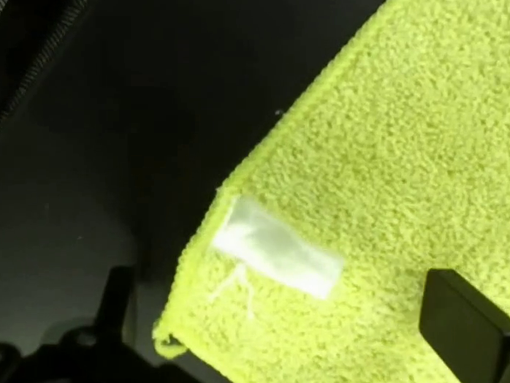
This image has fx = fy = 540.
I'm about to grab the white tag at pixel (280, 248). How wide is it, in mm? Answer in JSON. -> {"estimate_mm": 17}
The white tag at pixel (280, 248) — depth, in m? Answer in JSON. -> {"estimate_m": 0.162}
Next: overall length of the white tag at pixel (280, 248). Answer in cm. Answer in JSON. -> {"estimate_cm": 3.9}
